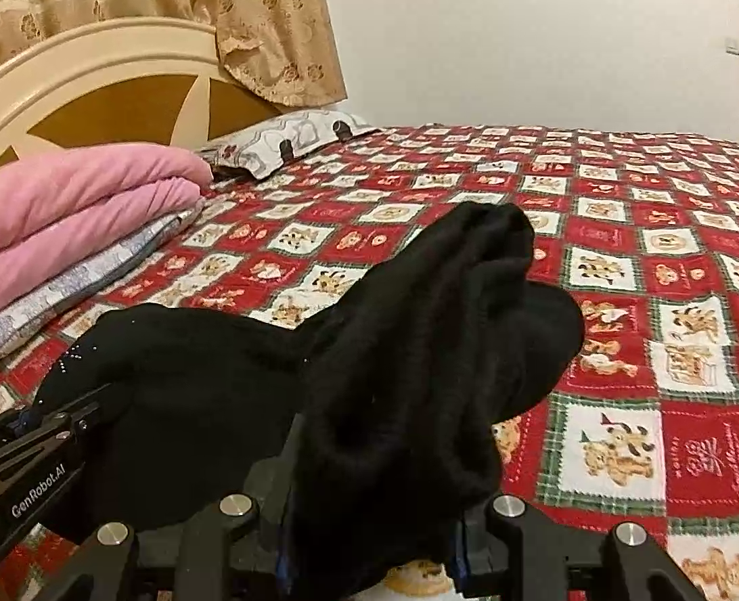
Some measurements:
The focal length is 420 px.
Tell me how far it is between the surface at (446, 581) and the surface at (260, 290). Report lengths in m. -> Estimated: 0.359 m.
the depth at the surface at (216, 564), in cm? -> Roughly 5.7 cm from the viewpoint.
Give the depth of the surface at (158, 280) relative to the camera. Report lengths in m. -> Maybe 0.540 m.
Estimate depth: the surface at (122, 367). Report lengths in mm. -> Approximately 188 mm.
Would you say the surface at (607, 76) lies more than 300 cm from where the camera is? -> nope
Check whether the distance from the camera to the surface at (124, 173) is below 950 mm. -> yep
